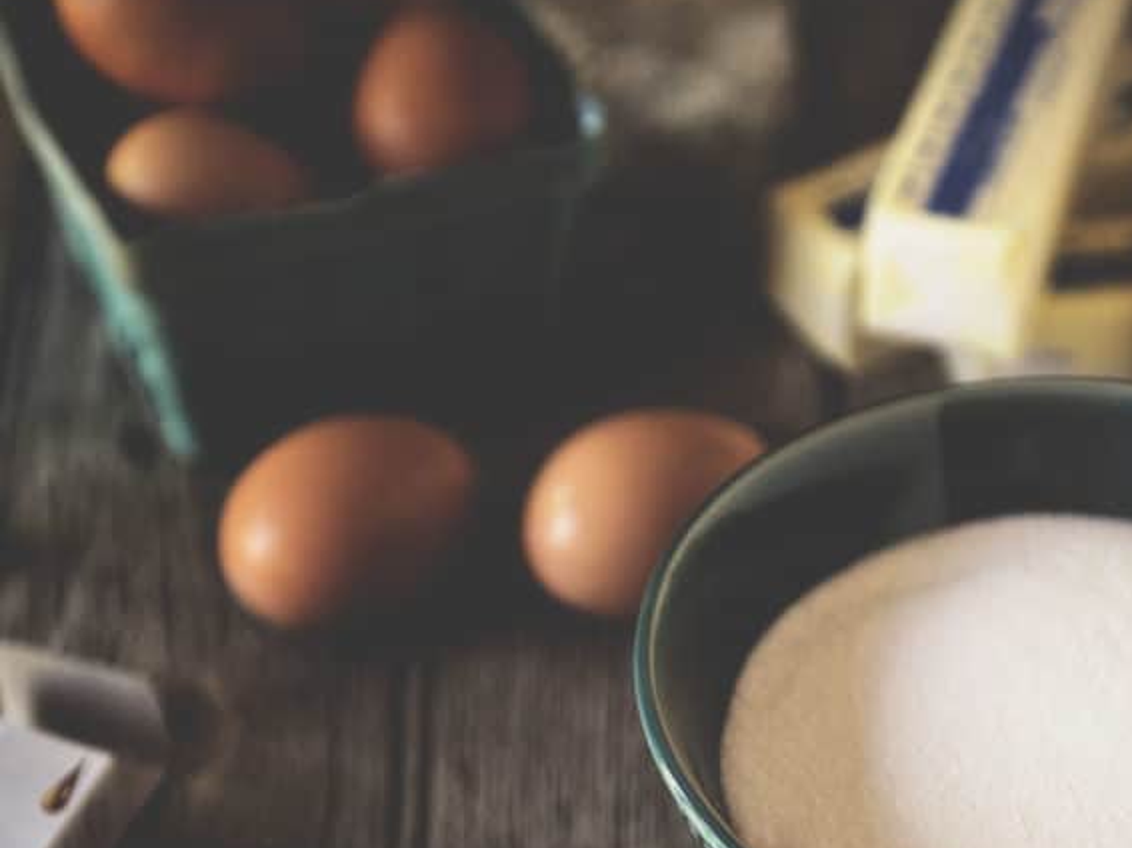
1. Which of the two, the brown egg near (343, 519) or the surface at (1061, 807), is further from the camera?
the brown egg near (343, 519)
2. Find the depth of the surface at (1099, 277).
~63.3 centimetres
3. I want to know how far the surface at (309, 33) is from the camera.
~59.8 centimetres
4. How far into the scene is the surface at (399, 591), counting from the camera?
~56.9 centimetres
